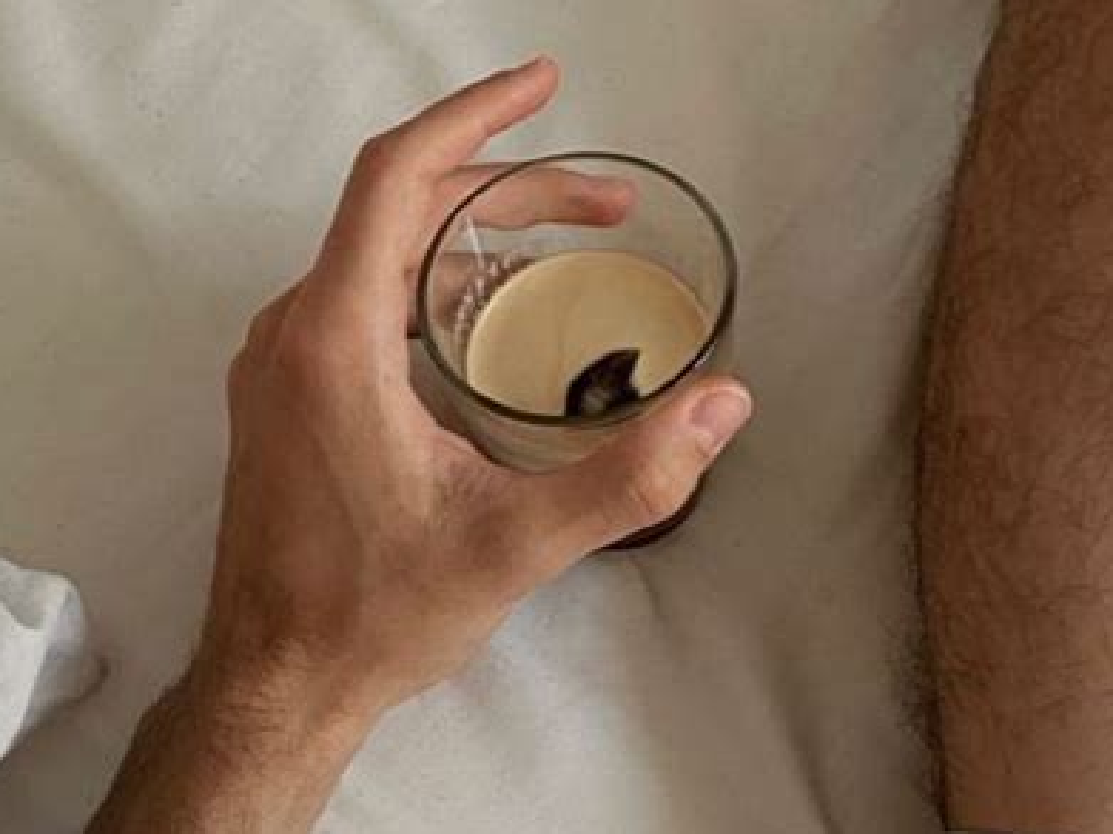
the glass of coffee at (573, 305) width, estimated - 8.0 cm.
